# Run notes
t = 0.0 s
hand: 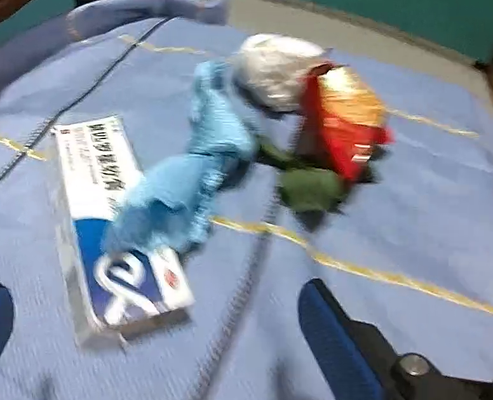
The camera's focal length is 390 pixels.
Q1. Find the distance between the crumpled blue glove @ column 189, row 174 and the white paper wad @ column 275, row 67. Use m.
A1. 0.111

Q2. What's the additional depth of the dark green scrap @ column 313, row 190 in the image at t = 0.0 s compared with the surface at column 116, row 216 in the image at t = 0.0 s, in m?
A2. 0.046

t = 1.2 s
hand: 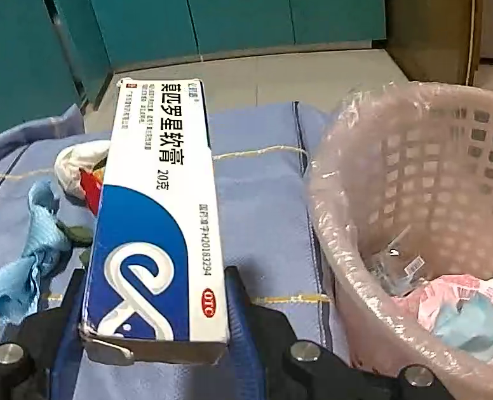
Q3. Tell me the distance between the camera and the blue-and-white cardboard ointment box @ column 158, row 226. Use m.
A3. 0.110

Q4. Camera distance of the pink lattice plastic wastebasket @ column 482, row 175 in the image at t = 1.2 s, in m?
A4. 0.337

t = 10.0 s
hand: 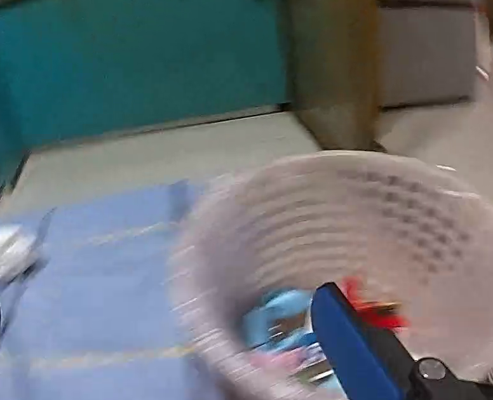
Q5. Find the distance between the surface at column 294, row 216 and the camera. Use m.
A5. 0.406

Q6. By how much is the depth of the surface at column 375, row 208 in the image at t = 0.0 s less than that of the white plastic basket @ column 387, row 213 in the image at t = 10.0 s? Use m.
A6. 0.172

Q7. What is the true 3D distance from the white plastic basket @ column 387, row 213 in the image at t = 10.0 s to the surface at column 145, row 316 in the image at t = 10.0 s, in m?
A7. 0.262

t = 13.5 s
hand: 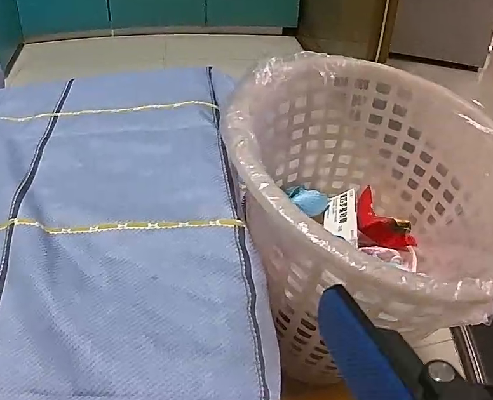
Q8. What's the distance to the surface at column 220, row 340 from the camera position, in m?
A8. 0.204

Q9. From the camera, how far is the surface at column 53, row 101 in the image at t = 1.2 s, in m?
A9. 1.187

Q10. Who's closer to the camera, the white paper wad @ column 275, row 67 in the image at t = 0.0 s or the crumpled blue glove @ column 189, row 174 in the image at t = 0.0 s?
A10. crumpled blue glove

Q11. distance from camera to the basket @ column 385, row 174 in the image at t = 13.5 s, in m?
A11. 0.436

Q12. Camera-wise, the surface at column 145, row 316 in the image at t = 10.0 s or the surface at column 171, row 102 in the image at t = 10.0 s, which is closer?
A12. surface at column 145, row 316 in the image at t = 10.0 s

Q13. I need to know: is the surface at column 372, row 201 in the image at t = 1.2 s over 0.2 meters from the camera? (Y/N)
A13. Y

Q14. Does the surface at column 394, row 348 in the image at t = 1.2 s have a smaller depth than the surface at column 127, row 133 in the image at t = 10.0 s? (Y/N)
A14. Y

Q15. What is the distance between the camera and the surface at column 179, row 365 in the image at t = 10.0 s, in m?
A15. 0.245

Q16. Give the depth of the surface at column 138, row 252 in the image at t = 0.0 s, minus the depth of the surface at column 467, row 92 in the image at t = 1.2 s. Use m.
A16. -0.146

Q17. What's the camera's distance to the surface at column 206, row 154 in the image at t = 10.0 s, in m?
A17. 1.506

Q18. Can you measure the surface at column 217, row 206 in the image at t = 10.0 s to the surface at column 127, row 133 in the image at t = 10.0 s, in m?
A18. 1.508

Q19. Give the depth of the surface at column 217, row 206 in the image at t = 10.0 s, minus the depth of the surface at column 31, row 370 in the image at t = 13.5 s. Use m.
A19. 0.145

